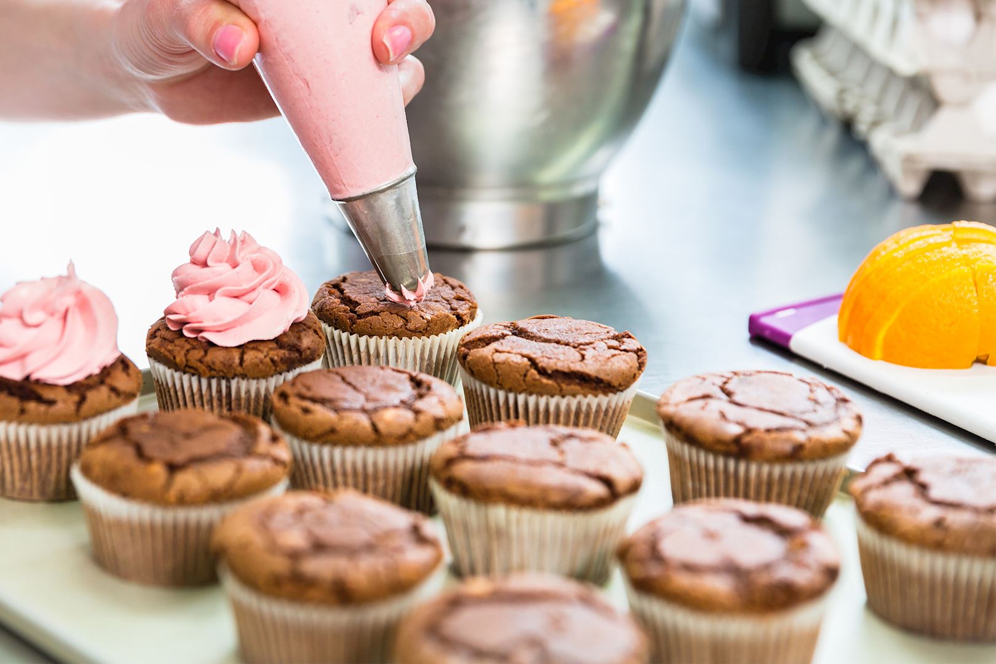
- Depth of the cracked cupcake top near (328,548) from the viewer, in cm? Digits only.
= 52.2
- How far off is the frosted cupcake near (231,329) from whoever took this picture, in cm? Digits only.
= 66.8
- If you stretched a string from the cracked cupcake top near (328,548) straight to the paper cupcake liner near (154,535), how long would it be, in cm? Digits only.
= 7.8
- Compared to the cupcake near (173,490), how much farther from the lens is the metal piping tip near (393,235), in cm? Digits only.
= 11.7
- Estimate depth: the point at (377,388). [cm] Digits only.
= 63.4
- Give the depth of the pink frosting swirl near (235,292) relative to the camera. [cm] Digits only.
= 67.0
